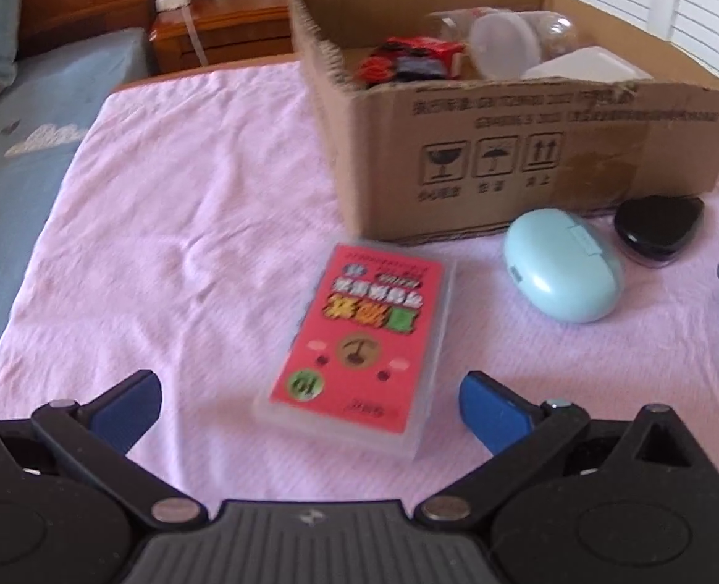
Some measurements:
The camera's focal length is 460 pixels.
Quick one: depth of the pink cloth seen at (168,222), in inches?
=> 8.7 in
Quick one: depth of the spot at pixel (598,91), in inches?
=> 6.5 in
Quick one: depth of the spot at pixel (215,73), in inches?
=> 13.8 in
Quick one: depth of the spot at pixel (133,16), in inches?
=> 30.9 in
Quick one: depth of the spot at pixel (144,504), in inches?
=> 2.4 in
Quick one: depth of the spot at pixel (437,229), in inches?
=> 8.0 in
